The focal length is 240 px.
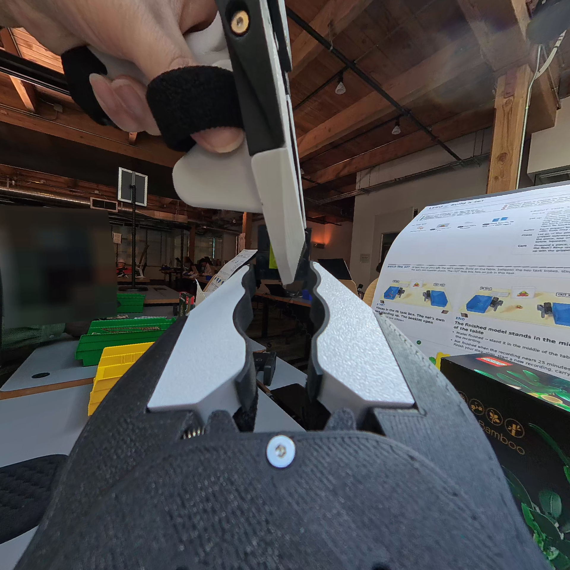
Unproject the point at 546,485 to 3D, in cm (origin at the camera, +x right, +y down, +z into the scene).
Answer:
(17.3, 13.3, 15.9)

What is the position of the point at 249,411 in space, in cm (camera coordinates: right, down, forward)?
(-7.7, 27.8, 52.4)

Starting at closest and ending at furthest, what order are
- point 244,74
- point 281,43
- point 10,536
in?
point 244,74 < point 281,43 < point 10,536

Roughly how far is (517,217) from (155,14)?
1.563ft

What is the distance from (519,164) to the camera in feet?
6.657

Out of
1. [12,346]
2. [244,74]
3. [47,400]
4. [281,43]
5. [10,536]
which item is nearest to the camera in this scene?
[244,74]

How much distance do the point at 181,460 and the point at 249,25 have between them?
121mm

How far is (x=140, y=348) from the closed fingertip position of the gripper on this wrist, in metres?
0.710

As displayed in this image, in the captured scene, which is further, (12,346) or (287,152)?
(12,346)

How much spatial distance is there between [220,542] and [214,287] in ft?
4.384

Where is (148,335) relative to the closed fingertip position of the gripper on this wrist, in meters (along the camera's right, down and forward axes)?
(-0.460, 0.184, 0.654)

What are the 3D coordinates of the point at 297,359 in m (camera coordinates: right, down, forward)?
(0.152, 0.897, 2.872)

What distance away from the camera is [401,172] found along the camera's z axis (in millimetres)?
4636

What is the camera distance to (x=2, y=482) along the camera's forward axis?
0.339m

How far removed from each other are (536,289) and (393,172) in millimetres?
5356

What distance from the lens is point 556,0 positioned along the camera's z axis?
157.9cm

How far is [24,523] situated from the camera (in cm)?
29.6

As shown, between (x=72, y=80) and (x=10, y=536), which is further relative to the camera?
(x=10, y=536)

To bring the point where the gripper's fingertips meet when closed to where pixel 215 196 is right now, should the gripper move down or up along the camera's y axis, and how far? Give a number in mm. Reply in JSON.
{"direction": "up", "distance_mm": 29}

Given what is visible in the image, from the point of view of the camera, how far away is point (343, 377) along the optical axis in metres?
0.069

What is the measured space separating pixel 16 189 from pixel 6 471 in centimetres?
719.8

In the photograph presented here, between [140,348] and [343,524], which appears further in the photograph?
[140,348]

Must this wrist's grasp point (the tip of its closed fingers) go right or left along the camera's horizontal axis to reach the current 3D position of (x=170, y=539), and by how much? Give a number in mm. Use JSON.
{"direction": "left", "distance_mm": 17}

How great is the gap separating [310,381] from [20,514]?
1.568ft

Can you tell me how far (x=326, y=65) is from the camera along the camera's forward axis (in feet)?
9.048

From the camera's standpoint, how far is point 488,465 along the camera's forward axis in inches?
2.02

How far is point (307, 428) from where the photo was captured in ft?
1.711
